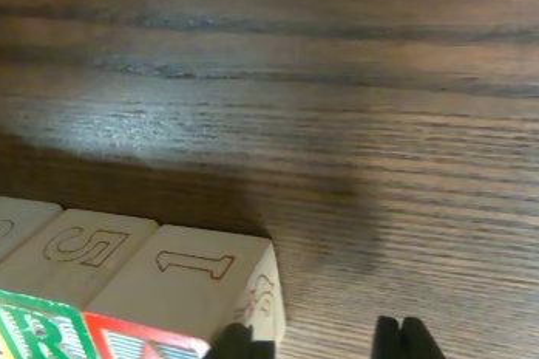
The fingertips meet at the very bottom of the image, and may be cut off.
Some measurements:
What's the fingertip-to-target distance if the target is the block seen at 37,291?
The fingertips are 5.3 cm from the block seen at 37,291.
